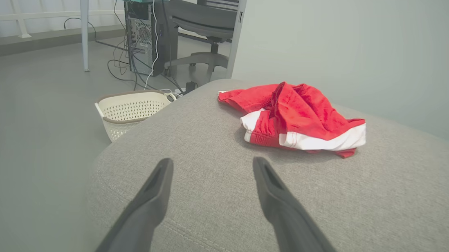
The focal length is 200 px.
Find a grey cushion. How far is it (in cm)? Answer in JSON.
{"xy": [388, 198], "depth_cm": 24.2}
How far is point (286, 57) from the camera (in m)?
0.72
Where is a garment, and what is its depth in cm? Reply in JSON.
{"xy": [291, 120], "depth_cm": 26.0}
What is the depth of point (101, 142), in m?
0.82
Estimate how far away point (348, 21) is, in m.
0.60
